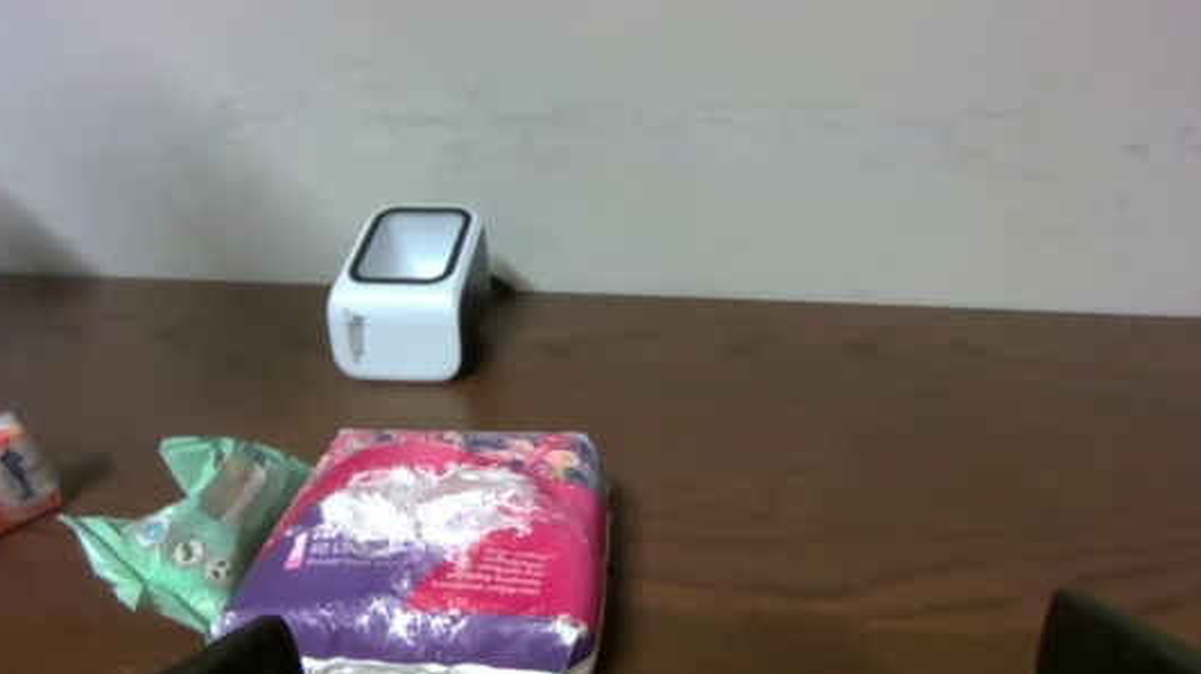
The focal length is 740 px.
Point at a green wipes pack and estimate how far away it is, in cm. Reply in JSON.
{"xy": [175, 555], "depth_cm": 29.1}
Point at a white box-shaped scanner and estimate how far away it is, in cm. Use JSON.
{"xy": [412, 286], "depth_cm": 47.0}
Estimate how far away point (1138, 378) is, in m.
0.492
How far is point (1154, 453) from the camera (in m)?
0.418
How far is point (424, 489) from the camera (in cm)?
29.7
